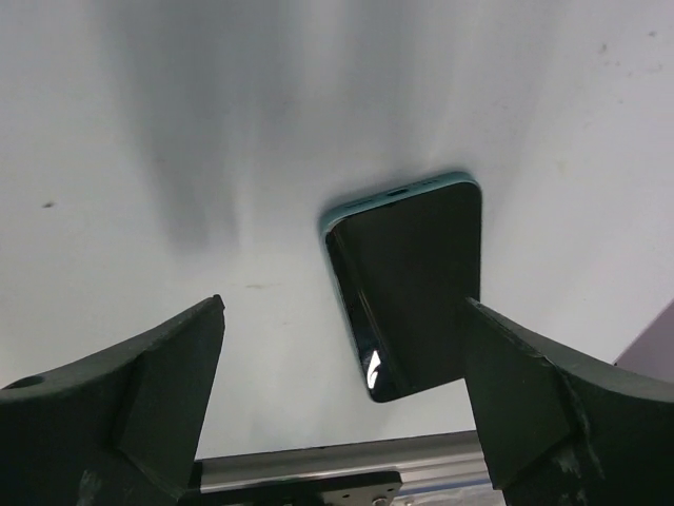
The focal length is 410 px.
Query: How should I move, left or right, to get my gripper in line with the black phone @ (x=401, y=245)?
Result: right
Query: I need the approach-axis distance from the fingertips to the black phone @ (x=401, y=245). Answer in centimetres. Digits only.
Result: 3.8
